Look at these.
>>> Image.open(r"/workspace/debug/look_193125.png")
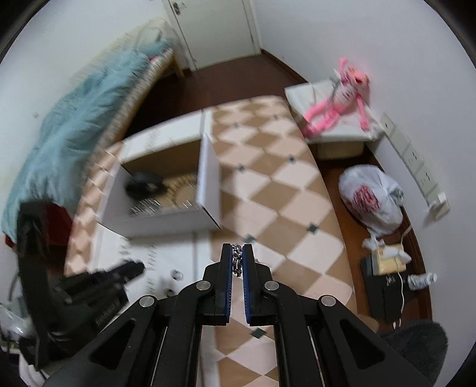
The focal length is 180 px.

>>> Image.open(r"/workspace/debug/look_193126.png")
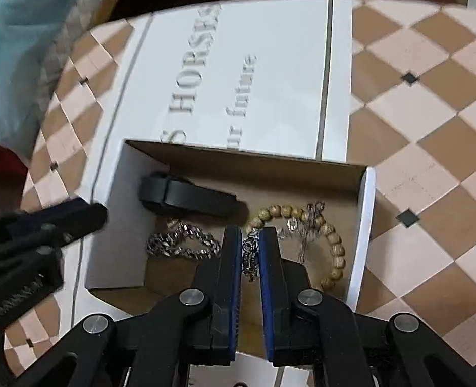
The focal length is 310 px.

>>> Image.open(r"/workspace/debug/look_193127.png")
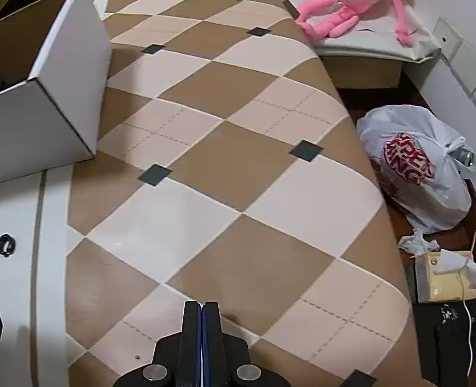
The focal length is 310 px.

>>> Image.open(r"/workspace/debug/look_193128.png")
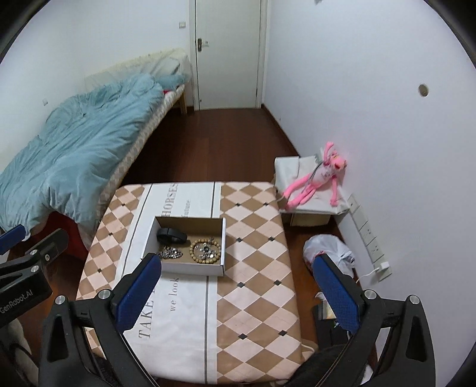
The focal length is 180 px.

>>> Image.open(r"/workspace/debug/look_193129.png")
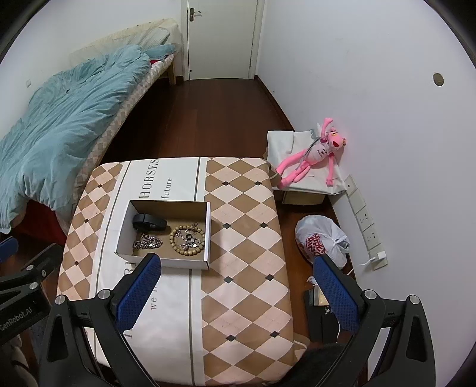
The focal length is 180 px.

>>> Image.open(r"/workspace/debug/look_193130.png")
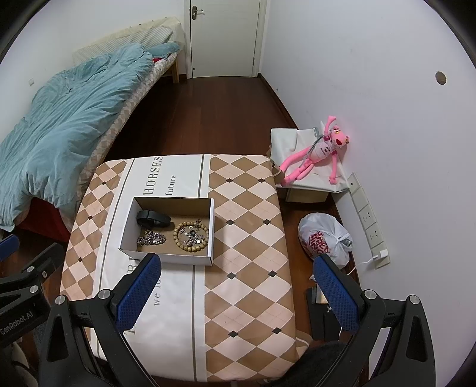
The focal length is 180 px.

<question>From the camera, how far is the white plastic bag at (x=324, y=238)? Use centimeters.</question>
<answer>Roughly 67.6 centimeters</answer>
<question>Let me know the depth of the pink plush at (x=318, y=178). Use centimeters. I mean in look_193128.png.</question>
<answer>Roughly 91.0 centimeters</answer>
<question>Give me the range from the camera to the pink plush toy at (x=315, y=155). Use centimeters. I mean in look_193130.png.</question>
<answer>Roughly 84.0 centimeters</answer>
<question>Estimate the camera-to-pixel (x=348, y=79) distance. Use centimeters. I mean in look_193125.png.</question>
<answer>Roughly 52.0 centimeters</answer>
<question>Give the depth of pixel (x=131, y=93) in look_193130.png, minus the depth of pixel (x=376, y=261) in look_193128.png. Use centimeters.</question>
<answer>16.6 centimeters</answer>
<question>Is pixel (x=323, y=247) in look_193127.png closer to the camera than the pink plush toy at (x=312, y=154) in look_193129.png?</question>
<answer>Yes</answer>
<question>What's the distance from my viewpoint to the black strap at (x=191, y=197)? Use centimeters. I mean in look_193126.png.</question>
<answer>Roughly 22.4 centimeters</answer>
